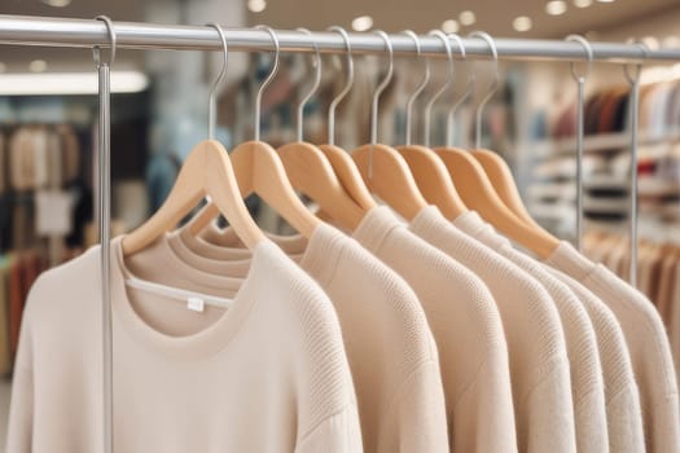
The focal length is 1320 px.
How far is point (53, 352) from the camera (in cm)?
163.6
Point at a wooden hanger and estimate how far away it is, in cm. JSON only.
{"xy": [198, 187], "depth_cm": 151.9}
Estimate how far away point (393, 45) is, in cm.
163.5
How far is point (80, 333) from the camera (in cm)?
162.4
